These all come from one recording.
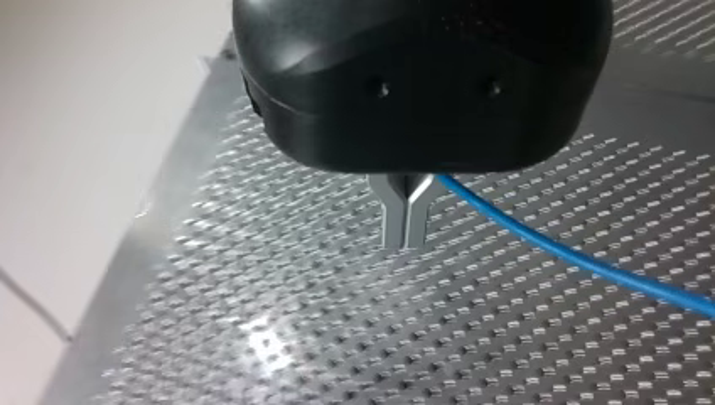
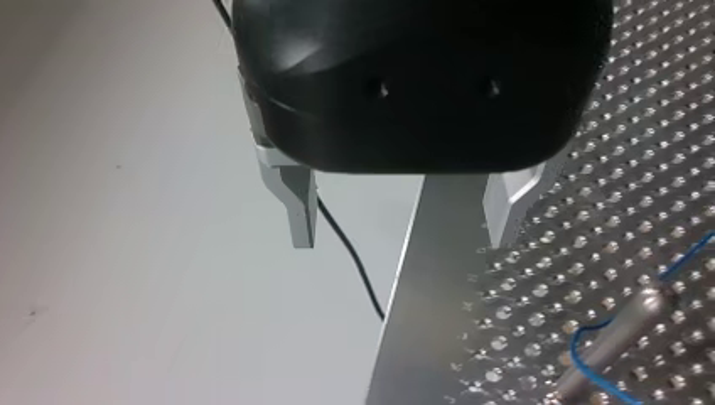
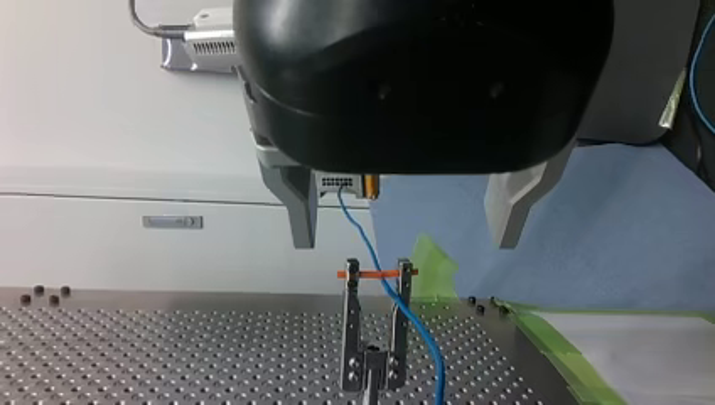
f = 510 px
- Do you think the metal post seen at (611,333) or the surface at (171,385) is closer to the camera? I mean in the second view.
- the metal post seen at (611,333)
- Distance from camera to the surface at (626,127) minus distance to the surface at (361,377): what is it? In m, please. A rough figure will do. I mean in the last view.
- approx. 0.89 metres
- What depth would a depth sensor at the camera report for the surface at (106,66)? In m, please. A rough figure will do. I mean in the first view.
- approx. 0.61 metres
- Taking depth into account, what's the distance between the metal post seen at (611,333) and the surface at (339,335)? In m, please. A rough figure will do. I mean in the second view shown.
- approx. 0.84 metres
